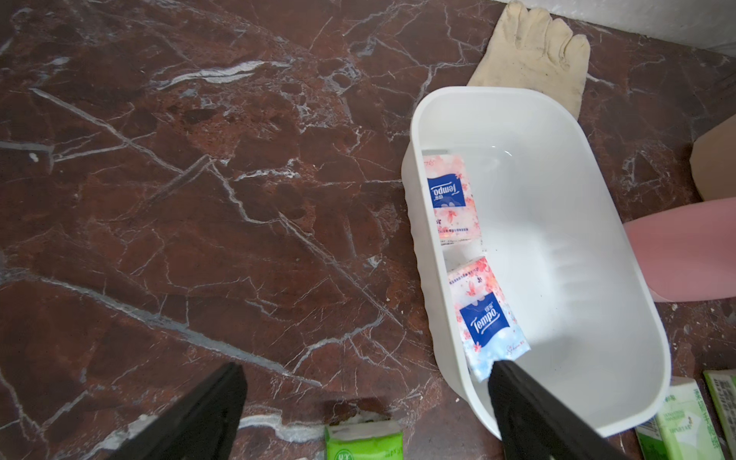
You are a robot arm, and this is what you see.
| less depth (the spot at pixel (288,230) vs the spot at pixel (584,110)) | the spot at pixel (288,230) |
| Euclidean the spot at pixel (234,243)–the spot at pixel (494,213) | 9.5 inches |
| the spot at pixel (538,371) range from camera | 8.7 inches |
